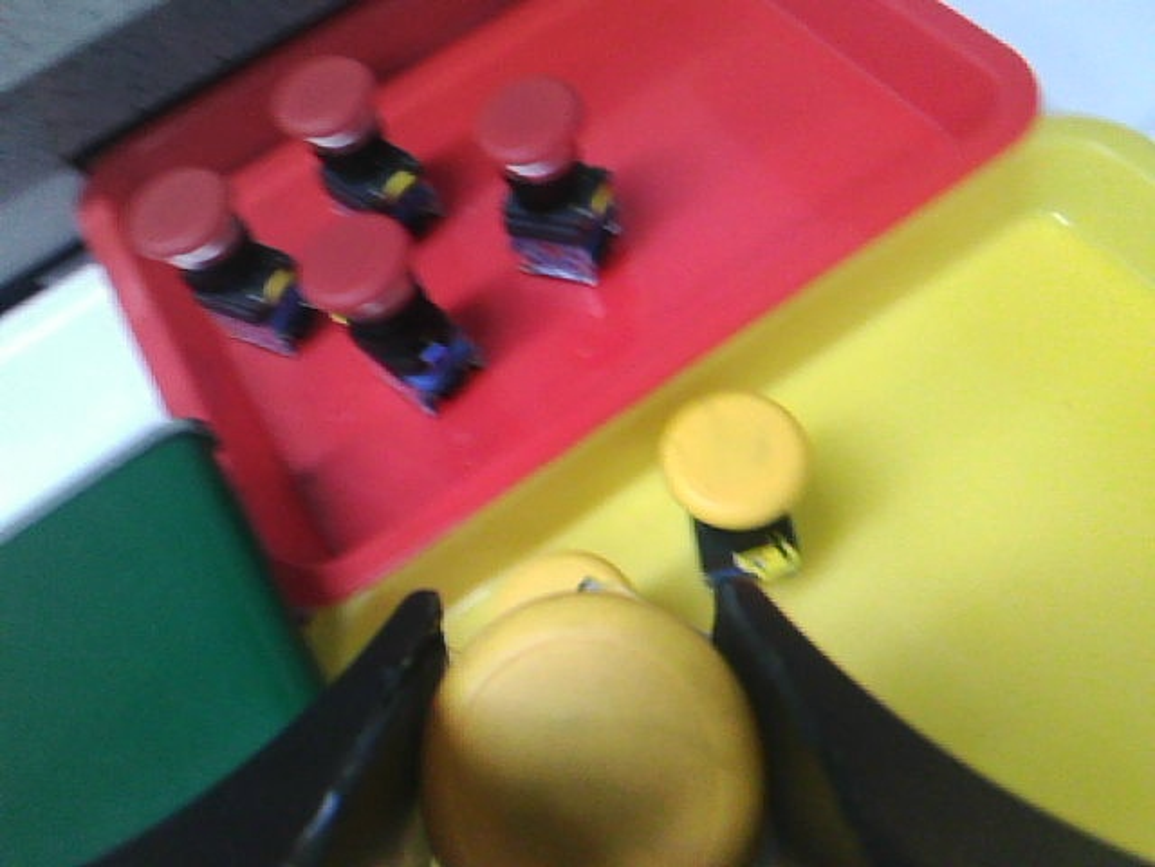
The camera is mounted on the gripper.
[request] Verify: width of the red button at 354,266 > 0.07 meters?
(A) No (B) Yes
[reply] A
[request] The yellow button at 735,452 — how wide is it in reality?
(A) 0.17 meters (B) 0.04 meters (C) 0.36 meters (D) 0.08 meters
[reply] B
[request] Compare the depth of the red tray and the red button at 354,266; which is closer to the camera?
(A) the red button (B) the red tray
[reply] A
